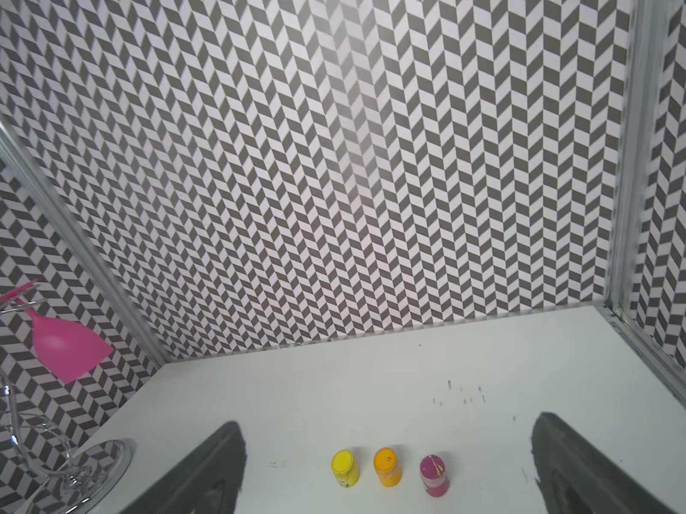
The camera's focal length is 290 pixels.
the point at (354, 311)/the point at (550, 48) farther from lens:
The point at (354, 311)
shallower of the point at (399, 463) and the point at (514, 168):
The point at (399, 463)
estimated depth of the point at (171, 268):
755 mm
the point at (436, 132)/the point at (200, 450) closer to camera:
The point at (200, 450)
estimated 3D distance, the point at (399, 463) to the point at (436, 132):
502 mm
